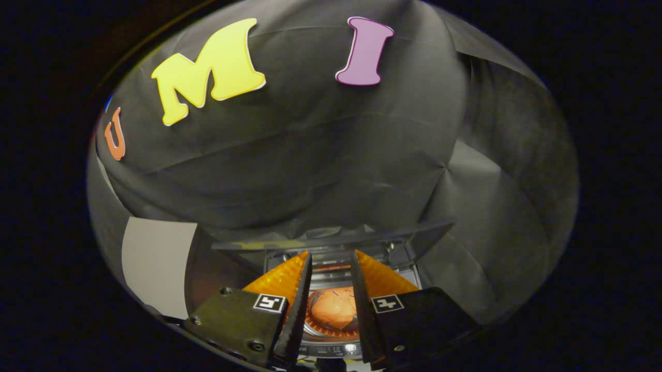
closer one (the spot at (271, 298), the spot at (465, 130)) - The spot at (271, 298)
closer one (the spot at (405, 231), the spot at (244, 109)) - The spot at (405, 231)
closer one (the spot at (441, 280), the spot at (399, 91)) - The spot at (399, 91)
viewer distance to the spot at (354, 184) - 727 mm
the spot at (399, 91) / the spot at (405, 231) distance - 467 mm
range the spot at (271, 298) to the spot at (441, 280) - 895 mm
